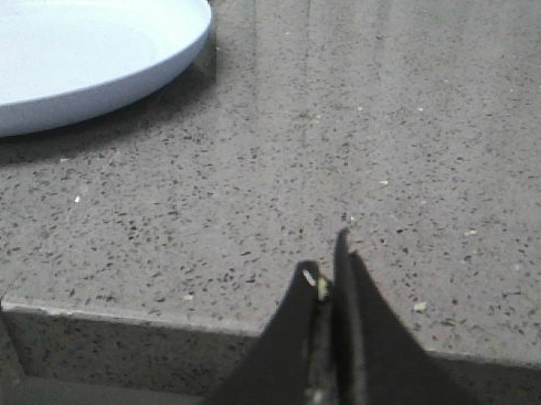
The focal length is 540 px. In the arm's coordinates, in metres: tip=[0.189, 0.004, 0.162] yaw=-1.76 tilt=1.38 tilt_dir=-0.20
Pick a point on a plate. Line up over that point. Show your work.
Plate: at (73, 43)
Going straight down, the gripper lands: below the picture
Error right in the picture ≈ -0.167 m
Error up in the picture ≈ 0.265 m
Picture right, in the arm's axes = (cos(yaw), sin(yaw)) = (cos(-1.76), sin(-1.76)) = (-0.188, -0.982)
Picture up, in the arm's axes = (-sin(yaw), cos(yaw)) = (0.982, -0.188)
Move = error right * picture right + error up * picture up = -0.167 * (-0.188, -0.982) + 0.265 * (0.982, -0.188) = (0.292, 0.114) m
Goal = tip + move = (0.189, 0.004) + (0.292, 0.114) = (0.481, 0.118) m
Length of the move = sqrt(0.292^2 + 0.114^2) = 0.313 m
Lined up already (within 0.02 m)? 0.313 >= 0.02, so no
